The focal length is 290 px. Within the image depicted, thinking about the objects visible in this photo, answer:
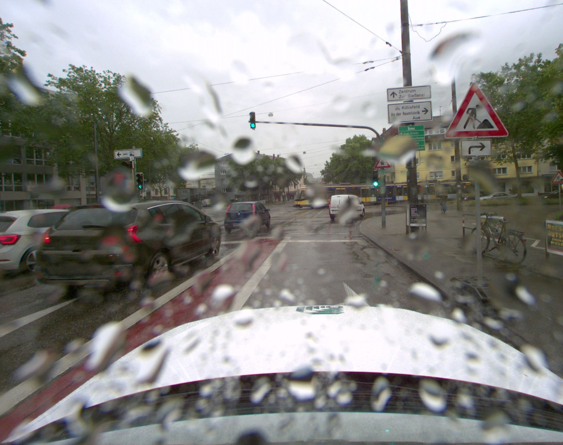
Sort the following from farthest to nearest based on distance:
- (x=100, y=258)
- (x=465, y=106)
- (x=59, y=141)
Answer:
(x=59, y=141)
(x=100, y=258)
(x=465, y=106)

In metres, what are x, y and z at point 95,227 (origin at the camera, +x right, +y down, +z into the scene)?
(-2.80, 0.06, 4.83)

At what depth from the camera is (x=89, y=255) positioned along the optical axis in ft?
15.9

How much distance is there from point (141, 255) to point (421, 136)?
1027 cm

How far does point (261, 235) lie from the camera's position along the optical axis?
535 inches

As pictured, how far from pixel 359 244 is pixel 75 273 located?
7463 mm

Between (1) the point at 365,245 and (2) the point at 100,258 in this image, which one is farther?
(1) the point at 365,245

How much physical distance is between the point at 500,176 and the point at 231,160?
63175 mm

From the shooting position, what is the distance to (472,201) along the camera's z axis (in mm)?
30920

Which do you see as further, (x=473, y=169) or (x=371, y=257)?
(x=473, y=169)

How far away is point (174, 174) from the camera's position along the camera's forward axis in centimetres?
7989

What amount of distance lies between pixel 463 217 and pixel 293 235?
654cm

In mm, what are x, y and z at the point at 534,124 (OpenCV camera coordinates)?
(25471, -9601, 25207)

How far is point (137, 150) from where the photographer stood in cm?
1563

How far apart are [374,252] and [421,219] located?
4374 mm

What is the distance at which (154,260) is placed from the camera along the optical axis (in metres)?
5.41

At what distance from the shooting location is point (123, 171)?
142ft

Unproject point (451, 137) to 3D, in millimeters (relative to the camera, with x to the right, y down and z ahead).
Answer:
(2279, -1112, 3497)

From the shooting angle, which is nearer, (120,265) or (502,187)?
(120,265)

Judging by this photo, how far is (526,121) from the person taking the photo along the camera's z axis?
2439cm

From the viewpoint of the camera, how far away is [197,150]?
268ft

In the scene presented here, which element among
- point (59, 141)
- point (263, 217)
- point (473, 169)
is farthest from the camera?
point (473, 169)

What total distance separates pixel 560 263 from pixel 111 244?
9.49 m
